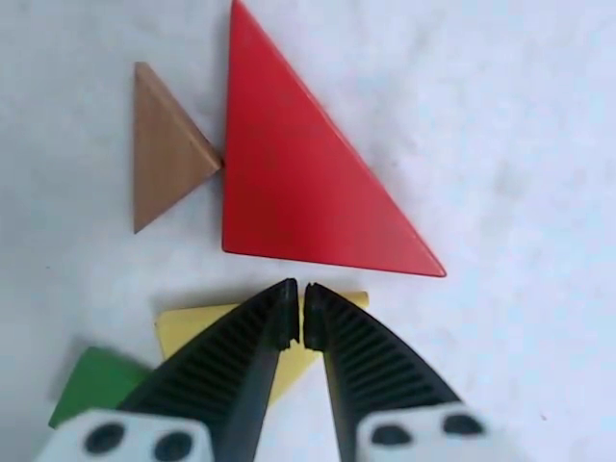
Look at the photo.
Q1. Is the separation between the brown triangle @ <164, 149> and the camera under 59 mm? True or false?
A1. false

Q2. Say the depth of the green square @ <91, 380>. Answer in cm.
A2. around 14.1 cm

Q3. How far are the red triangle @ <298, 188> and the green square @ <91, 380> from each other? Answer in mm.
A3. around 93 mm

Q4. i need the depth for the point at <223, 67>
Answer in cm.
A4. around 11.5 cm

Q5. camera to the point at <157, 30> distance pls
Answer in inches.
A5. around 4.4 in

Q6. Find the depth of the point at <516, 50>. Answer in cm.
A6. around 11.0 cm

